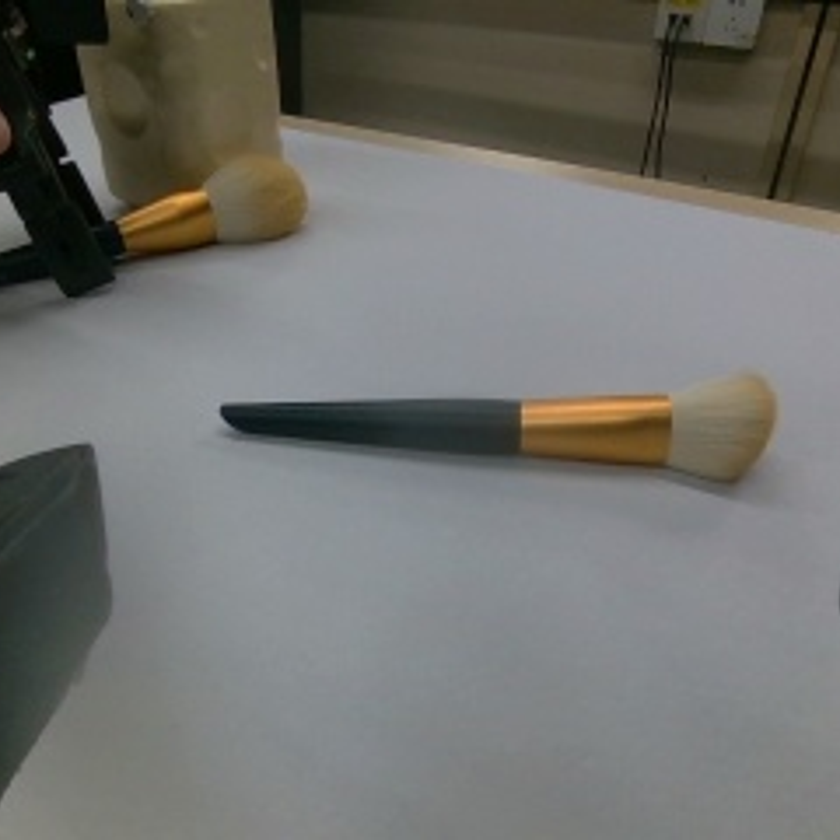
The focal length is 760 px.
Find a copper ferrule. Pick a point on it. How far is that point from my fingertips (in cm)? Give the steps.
Where the fingertips would meet: at (464, 463), depth ~ 11.2 cm
Copper ferrule: at (614, 428), depth ~ 23.5 cm
Forward = object depth - fingertip depth = 23.5 - 11.2 = 12.3 cm
Right of the fingertips ~ 5.6 cm
Down from the fingertips ~ -0.4 cm
Total distance = sqrt(forward**2 + right**2 + down**2) = sqrt(12.3**2 + 5.6**2 + (-0.4)**2) = 13.5 cm
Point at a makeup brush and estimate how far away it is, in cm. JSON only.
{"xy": [698, 428], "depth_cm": 22.8}
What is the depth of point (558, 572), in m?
0.205
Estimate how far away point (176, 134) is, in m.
0.376
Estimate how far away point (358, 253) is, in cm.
37.7
